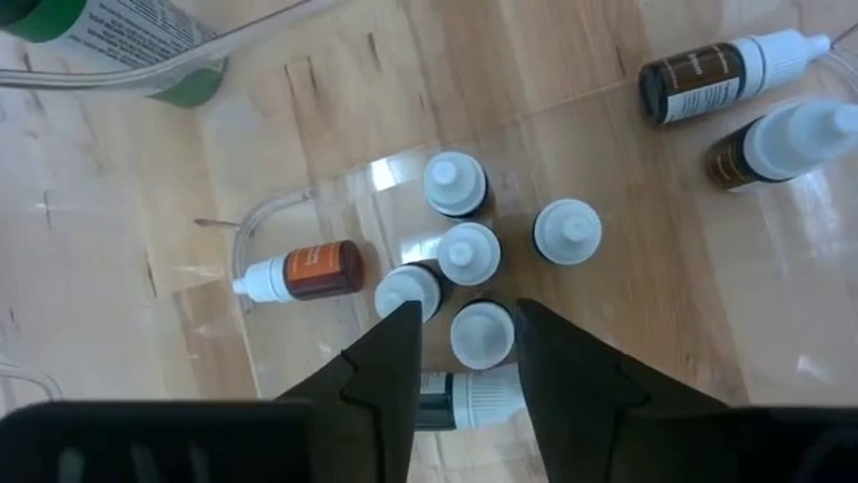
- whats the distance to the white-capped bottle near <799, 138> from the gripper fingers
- around 9.3 cm
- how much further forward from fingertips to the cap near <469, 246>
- around 1.9 cm
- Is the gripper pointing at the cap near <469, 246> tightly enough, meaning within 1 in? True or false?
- true
